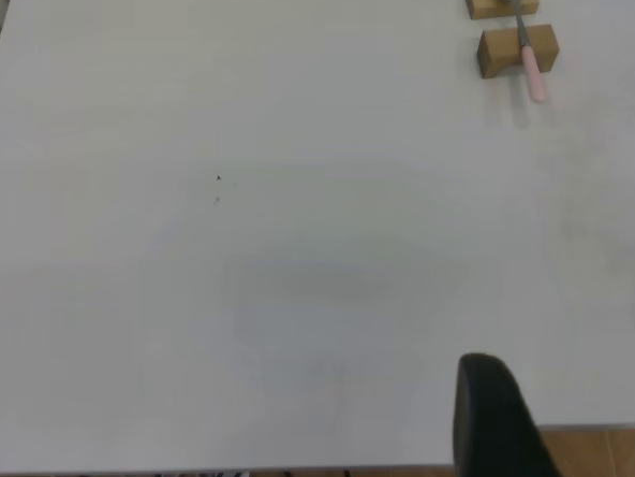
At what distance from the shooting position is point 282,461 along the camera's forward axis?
0.442m

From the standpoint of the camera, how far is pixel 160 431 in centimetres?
45.5

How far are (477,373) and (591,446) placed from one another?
1.309m

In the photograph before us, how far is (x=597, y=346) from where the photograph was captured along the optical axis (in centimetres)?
46.7

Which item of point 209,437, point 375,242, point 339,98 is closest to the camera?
point 209,437

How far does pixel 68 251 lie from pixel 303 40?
0.279m

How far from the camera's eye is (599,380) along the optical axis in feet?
1.494

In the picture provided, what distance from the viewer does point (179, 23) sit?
624 mm

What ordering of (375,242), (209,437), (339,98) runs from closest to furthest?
(209,437)
(375,242)
(339,98)

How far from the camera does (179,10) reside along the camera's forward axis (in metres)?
0.631

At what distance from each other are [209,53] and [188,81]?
3.6 cm

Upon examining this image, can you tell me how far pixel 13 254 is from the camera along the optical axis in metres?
0.522

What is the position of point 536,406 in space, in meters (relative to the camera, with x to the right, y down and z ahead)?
(0.151, 0.116, 0.450)

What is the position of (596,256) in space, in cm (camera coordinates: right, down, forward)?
(21.2, 1.4, 49.8)

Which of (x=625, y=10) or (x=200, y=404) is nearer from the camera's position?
(x=200, y=404)

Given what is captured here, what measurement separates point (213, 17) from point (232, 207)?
207 millimetres

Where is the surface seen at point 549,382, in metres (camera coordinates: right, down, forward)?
(0.162, 0.101, 0.456)

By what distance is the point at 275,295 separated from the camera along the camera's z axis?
49.5 cm

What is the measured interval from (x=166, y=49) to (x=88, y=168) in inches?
5.39

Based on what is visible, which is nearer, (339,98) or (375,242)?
(375,242)

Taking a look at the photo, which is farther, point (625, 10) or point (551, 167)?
point (625, 10)

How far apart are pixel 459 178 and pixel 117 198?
0.279 metres

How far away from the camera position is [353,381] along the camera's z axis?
0.463 meters
